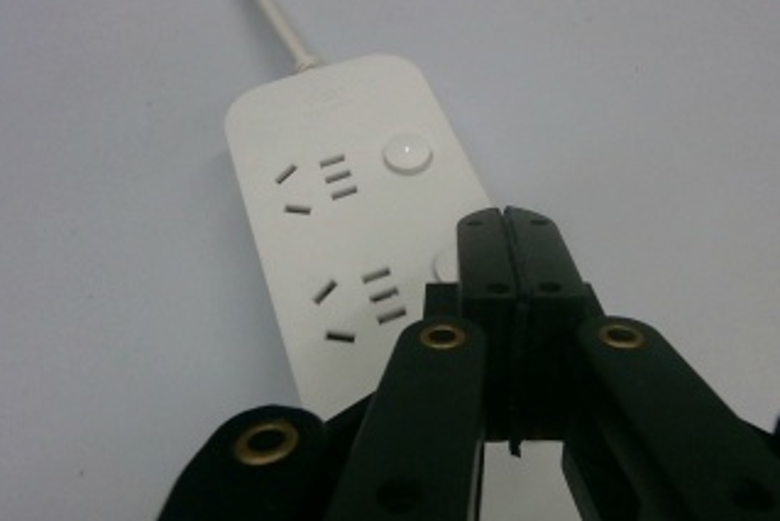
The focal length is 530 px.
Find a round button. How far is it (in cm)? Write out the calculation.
Pixel: (407, 155)
Opposite edges: (382, 154), (431, 154)
Size in the image = 431 - 382 = 49 px
Real size ≈ 1.5 cm
Depth = focal length * real size / size in the image = 530 * 1.5 / 49 = 16.2 cm
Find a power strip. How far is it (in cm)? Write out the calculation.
Pixel: (338, 243)
Opposite edges: (259, 260), (485, 195)
Size in the image = sqrt((485 - 259)^2 + (260 - 195)^2) = 235 px
Real size ≈ 6.8 cm
Depth = focal length * real size / size in the image = 530 * 6.8 / 235 = 15.3 cm
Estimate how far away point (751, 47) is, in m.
0.23
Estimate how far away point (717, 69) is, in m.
0.23
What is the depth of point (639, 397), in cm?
6.5
